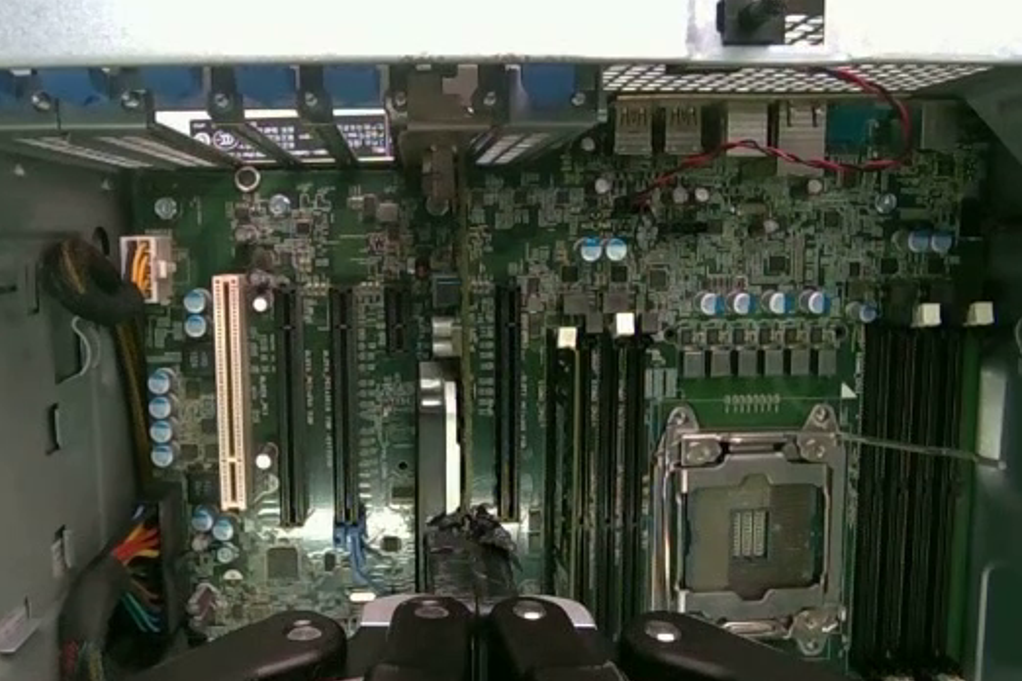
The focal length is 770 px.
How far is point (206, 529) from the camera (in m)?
0.288
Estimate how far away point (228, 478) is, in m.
0.281
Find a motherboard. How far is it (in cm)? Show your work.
Location: (619, 368)
Edge pixels: (148, 355), (959, 406)
Span in pixels = sqrt((959 - 148)^2 + (406 - 355)^2) = 813 px
Actual span: about 31.2 cm
Distance from the camera = focal length * actual span / span in pixels = 770 * 31.2 / 813 = 29.5 cm
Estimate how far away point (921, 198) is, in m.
0.292
